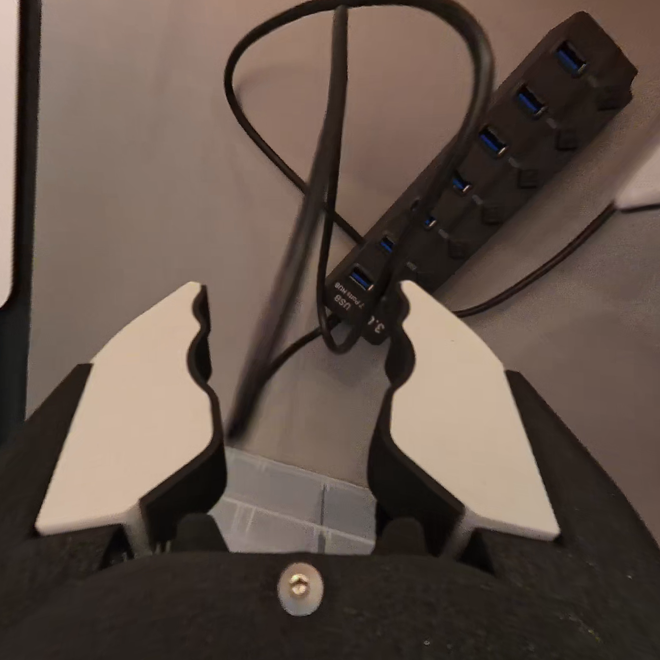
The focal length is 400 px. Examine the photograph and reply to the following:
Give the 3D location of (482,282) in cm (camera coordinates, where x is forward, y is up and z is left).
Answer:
(23.5, 2.8, -8.8)

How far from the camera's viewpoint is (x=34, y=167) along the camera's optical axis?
22.4cm

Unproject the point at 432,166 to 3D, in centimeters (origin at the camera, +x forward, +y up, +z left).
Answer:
(20.2, 8.4, -5.2)

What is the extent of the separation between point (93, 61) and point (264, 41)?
9.6cm

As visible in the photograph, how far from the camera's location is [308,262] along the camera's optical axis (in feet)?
0.720

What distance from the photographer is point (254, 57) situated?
198 millimetres

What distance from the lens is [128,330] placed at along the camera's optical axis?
97mm

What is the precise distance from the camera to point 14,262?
24.6 cm

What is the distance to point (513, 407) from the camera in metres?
0.084

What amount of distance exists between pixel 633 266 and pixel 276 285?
199mm

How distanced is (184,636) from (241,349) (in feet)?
0.715

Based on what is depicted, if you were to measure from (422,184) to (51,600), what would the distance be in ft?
0.652

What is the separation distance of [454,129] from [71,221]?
0.231 meters

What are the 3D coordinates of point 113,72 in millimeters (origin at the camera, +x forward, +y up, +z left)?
(203, 142, 119)

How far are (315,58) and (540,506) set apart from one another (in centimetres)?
21.7

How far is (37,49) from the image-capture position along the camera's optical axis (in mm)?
201

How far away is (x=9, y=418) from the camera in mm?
290

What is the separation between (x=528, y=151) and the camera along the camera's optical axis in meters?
0.188
